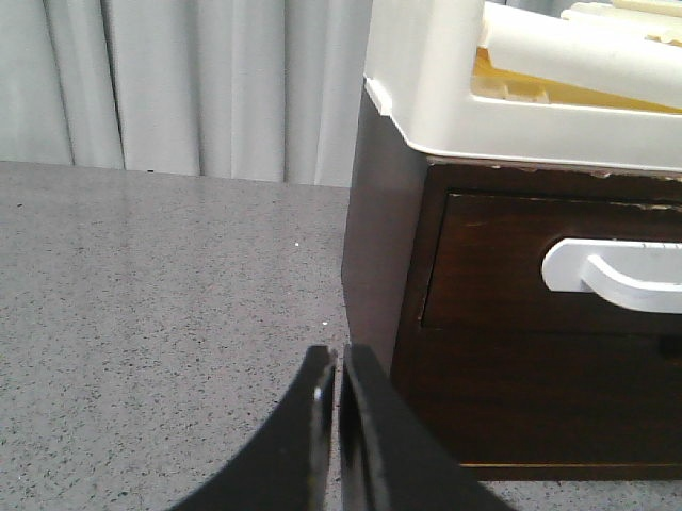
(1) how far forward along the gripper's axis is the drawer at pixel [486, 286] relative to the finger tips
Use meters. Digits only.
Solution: 0.149
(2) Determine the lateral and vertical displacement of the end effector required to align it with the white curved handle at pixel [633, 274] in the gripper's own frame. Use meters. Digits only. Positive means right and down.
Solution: [0.147, 0.039]
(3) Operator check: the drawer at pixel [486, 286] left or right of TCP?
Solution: right
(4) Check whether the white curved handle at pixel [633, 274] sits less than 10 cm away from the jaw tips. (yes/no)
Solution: no
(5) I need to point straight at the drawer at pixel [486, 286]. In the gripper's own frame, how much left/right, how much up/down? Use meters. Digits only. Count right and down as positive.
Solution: [0.078, 0.050]
